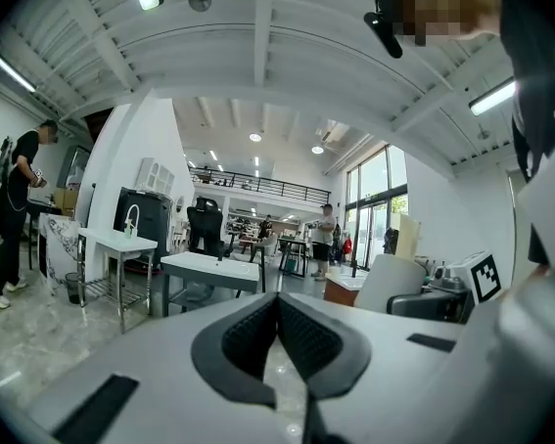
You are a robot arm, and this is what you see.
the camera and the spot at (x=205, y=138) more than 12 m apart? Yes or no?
no
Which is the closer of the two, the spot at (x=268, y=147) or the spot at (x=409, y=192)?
That's the spot at (x=409, y=192).
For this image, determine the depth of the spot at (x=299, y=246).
The spot at (x=299, y=246) sits about 3.3 m away.
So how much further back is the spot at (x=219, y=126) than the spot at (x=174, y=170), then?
2.3 m farther.
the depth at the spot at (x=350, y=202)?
I'd say 5.7 m.
